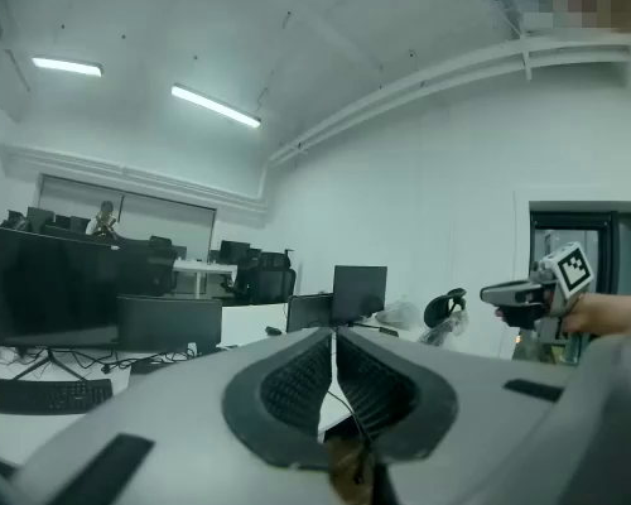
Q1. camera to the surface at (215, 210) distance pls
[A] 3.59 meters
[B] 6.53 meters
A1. [A] 3.59 meters

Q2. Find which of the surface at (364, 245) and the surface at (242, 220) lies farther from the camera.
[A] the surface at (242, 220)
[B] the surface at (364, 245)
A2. [A] the surface at (242, 220)

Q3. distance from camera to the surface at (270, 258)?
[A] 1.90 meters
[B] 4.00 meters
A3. [A] 1.90 meters

